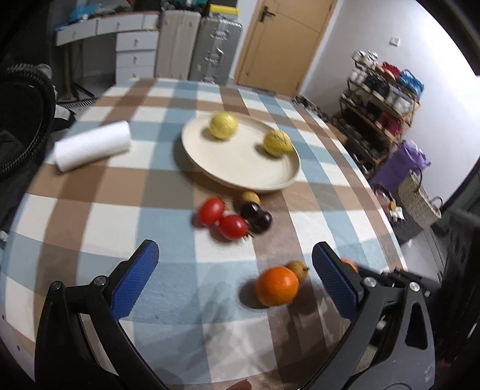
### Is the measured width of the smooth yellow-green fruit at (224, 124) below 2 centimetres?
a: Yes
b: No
b

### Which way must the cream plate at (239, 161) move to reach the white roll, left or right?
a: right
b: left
b

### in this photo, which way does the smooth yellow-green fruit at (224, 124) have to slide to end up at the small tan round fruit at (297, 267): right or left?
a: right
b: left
a

